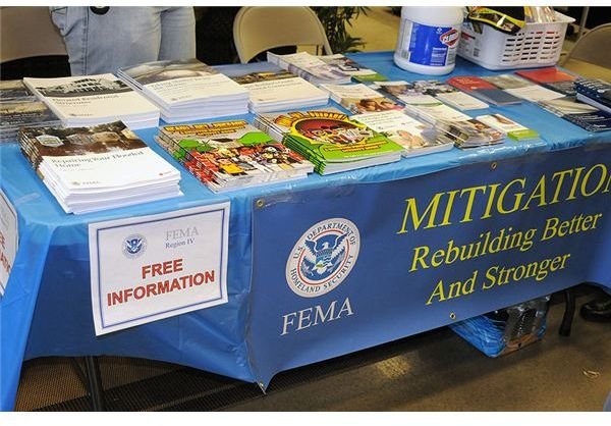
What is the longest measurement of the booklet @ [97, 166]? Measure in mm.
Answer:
~284 mm
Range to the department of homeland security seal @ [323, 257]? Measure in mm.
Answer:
~2157 mm
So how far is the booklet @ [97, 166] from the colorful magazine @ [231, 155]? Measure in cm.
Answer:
~26.5 cm
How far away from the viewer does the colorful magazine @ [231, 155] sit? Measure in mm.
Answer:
~2073 mm
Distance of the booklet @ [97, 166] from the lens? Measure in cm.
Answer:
~194.1 cm
